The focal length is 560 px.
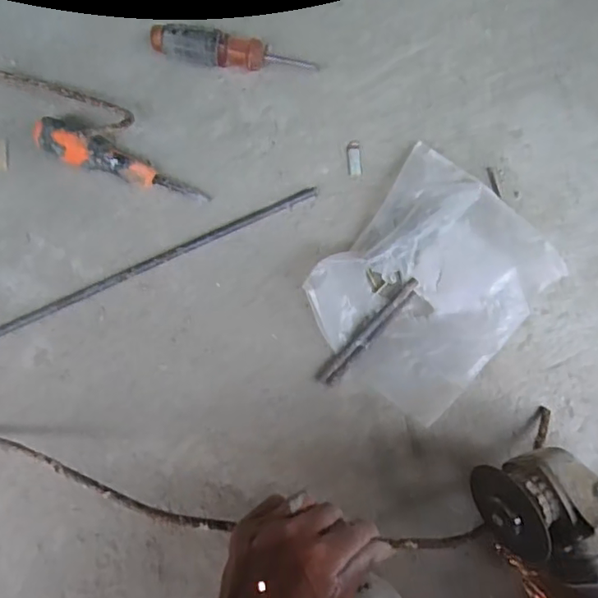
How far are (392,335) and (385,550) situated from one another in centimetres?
17.3

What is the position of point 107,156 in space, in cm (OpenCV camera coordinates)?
(-17.1, -12.7, 49.7)

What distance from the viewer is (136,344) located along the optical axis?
19.26 inches

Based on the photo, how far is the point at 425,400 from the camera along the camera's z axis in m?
0.457

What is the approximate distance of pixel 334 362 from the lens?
1.582ft

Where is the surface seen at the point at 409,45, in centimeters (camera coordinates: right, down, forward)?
(10.5, -24.1, 53.0)

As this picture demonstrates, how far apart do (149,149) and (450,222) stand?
0.929 ft

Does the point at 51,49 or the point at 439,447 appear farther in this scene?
the point at 51,49

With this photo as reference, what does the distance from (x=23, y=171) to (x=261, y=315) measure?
0.854 ft

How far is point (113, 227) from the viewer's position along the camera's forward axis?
20.11 inches

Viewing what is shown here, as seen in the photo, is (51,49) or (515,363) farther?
(51,49)

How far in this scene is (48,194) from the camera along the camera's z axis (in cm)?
51.0

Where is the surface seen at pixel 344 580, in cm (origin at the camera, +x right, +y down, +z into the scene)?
(3.0, 18.6, 36.9)

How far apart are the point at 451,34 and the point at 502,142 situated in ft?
0.384

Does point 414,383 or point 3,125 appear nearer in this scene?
point 414,383

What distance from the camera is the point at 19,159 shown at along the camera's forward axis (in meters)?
0.521

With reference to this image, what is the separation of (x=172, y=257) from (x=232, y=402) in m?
0.138

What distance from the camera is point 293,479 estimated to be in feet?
1.535

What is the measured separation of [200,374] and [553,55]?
44.3cm

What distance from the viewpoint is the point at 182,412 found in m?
0.481

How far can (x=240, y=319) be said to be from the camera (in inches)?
19.44
